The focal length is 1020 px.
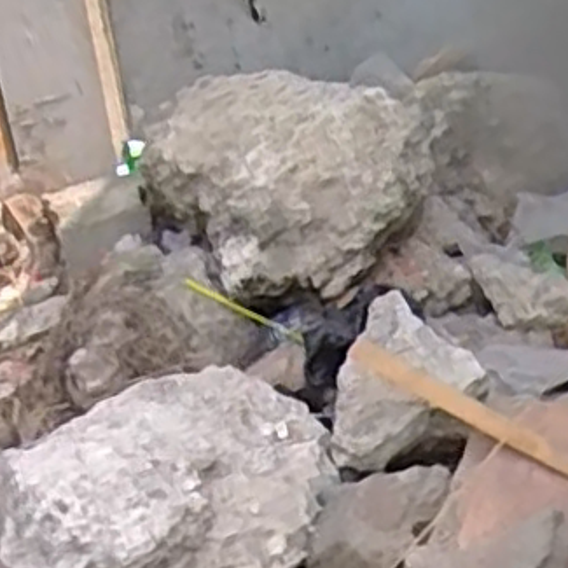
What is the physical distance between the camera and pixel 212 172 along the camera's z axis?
4.242 feet

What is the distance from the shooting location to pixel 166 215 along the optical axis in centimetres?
137.7

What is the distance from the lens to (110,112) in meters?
1.64

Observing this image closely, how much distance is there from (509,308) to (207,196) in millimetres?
404

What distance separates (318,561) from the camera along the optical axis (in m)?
0.91

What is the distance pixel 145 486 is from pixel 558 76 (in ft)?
3.12

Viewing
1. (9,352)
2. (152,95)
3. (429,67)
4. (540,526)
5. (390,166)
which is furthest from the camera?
(152,95)

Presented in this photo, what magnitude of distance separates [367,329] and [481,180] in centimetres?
49.4

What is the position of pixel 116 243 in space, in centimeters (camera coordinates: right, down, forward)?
(-23.8, -5.7, 146.4)

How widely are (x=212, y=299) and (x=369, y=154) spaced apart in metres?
0.26

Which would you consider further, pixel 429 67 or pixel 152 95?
pixel 152 95

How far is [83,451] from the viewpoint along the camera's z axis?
3.013 feet

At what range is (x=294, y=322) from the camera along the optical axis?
1.24 metres

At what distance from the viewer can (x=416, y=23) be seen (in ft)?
4.94

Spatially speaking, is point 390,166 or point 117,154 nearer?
point 390,166

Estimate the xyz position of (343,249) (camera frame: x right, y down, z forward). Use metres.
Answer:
(0.070, -0.041, 1.198)

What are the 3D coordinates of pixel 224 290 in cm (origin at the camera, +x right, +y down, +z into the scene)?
(-7.1, 0.8, 123.0)

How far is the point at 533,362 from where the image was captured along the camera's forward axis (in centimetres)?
113.6

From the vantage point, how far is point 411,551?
2.867 feet

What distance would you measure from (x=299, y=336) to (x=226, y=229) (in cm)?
15.5

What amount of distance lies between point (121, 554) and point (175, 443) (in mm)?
149

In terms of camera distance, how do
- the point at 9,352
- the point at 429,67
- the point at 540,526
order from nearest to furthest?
the point at 540,526
the point at 9,352
the point at 429,67

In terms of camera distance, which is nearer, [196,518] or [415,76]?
[196,518]
